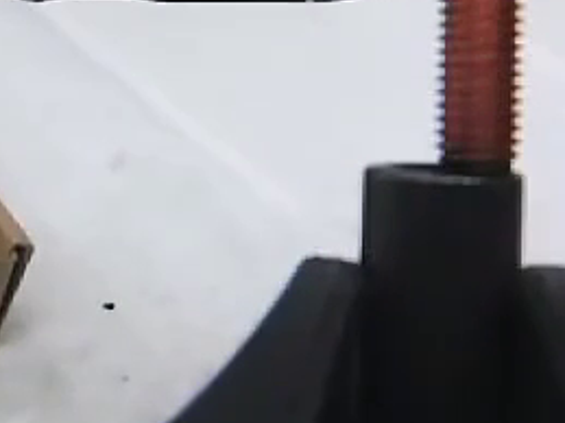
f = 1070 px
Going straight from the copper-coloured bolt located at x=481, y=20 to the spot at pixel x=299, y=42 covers 0.584 m.
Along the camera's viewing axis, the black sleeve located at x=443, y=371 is 0.108 m out.
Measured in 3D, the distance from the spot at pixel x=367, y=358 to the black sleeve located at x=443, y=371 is 0.008 m.
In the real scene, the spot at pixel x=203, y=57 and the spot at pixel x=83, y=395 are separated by 0.292 m, point to point.
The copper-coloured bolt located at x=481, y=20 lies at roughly 0.106 m from the camera.
